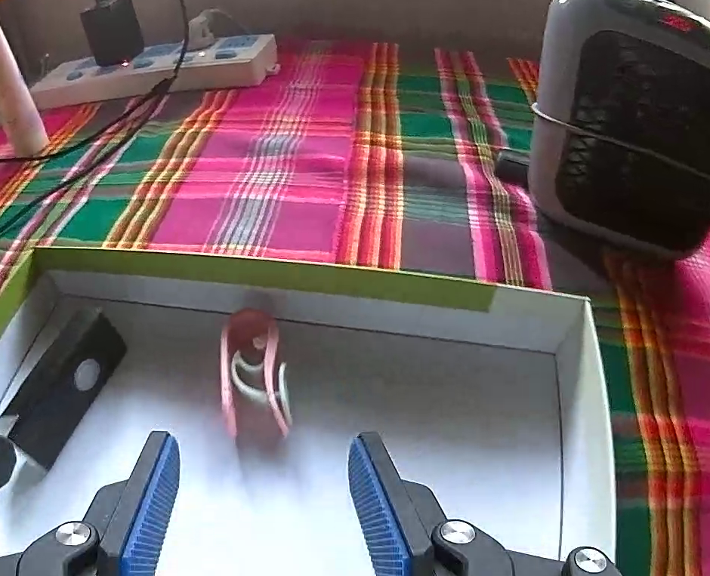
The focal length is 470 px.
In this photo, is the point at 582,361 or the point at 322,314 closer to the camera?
the point at 582,361

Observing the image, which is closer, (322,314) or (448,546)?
(448,546)

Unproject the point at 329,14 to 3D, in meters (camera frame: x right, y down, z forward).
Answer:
(-0.013, -0.306, 0.458)

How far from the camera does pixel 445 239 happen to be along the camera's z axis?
233mm

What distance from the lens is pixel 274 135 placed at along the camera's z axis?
0.989ft

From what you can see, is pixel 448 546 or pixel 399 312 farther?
pixel 399 312

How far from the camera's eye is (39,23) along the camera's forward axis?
43.4 cm

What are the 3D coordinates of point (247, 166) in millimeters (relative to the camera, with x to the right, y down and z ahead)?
(-64, -76, 277)

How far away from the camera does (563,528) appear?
136mm

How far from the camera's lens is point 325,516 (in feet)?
0.463

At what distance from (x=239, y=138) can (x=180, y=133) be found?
0.049 m

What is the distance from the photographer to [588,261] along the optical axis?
0.225 meters

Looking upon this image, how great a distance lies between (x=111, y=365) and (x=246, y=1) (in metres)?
0.455

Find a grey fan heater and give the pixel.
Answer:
(641,116)

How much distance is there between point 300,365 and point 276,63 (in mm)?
332

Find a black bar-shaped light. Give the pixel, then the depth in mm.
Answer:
(63, 388), 146 mm

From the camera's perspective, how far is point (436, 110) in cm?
33.1

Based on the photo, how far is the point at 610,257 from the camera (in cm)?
22.9

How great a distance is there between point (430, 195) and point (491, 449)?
0.147 meters
